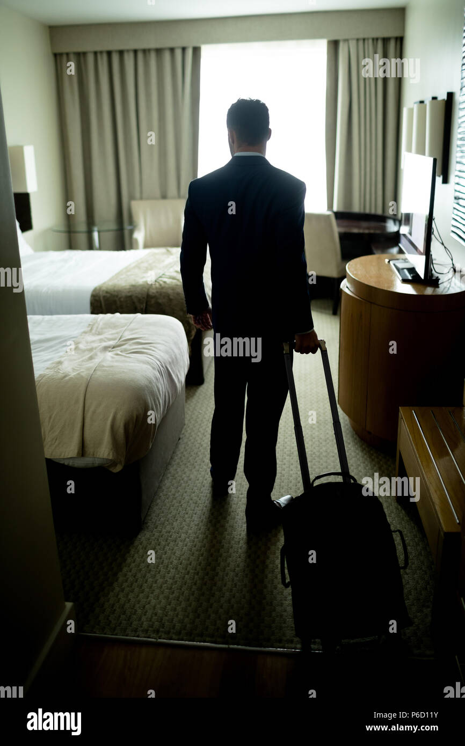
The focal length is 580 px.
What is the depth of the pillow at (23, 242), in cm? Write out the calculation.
Edges: (16, 221), (32, 253)
True span: about 29.1 cm
Span in the image = sqrt((32 - 16)^2 + (253 - 221)^2) = 36 px
Depth = focal length * true span / span in the image = 580 * 29.1 / 36 = 468.8 cm
